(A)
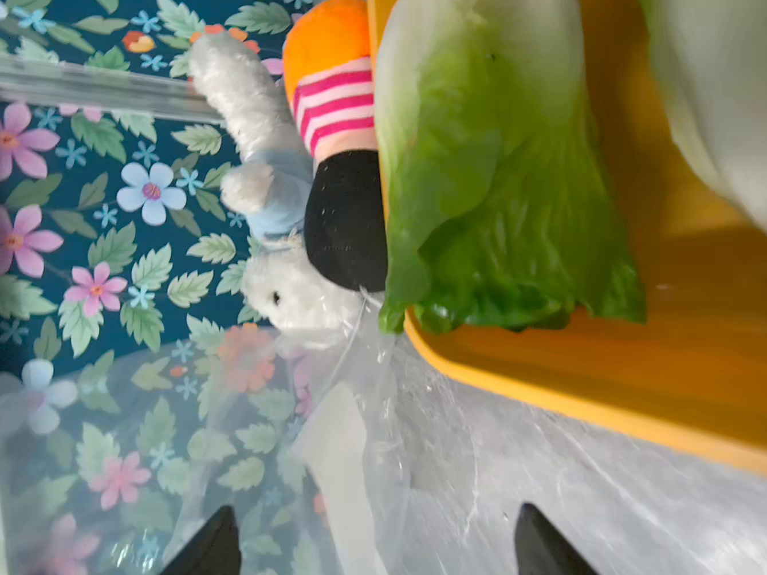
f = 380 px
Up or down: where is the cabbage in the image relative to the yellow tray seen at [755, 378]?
up
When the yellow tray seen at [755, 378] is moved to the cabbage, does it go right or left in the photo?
left
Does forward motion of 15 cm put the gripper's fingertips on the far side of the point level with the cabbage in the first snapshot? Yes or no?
yes
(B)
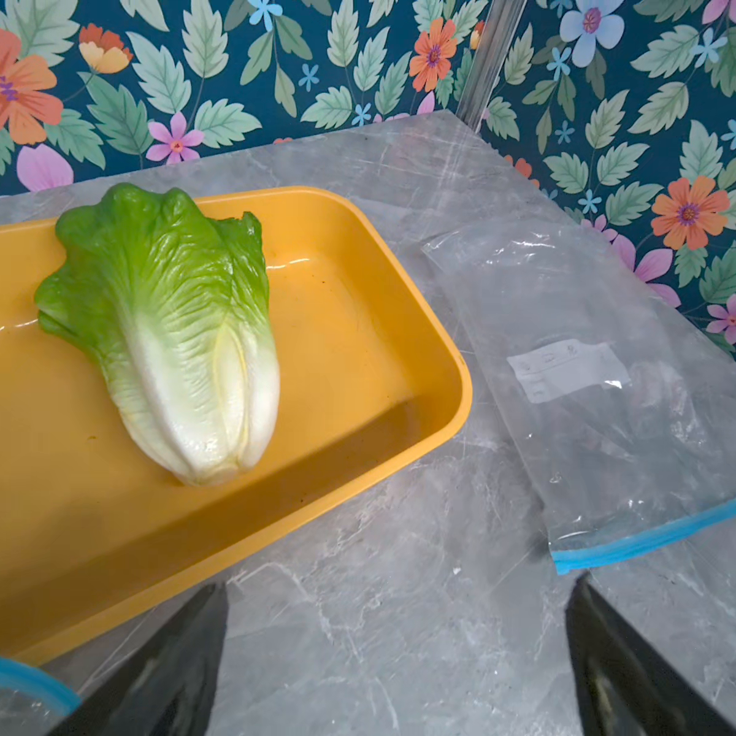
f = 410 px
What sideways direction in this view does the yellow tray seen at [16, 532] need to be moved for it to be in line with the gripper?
right
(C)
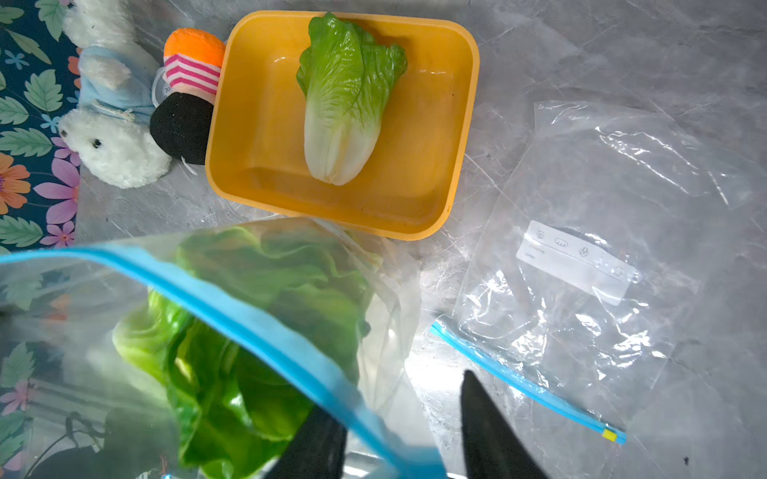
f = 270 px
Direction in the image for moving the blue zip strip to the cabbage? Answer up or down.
up
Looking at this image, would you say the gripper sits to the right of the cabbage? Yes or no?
yes
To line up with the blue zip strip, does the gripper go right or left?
right
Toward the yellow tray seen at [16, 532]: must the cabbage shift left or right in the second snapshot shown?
left
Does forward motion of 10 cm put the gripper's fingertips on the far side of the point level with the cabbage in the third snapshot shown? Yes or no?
no
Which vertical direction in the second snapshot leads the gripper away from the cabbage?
down
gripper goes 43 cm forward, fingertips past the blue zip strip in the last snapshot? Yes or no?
yes
